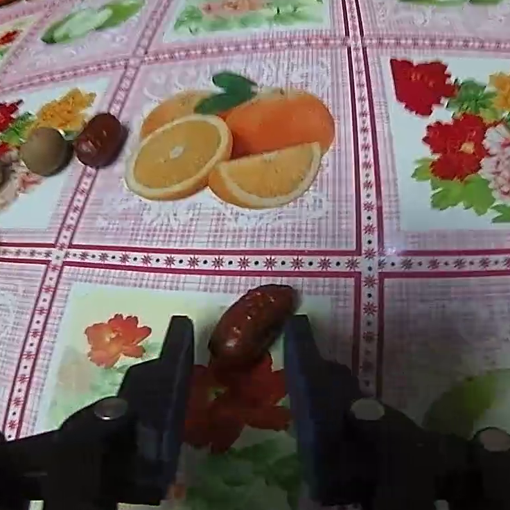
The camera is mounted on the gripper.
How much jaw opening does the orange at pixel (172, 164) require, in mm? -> Approximately 50 millimeters
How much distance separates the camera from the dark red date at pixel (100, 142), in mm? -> Approximately 181 millimeters
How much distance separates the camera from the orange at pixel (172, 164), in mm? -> Approximately 180 millimeters
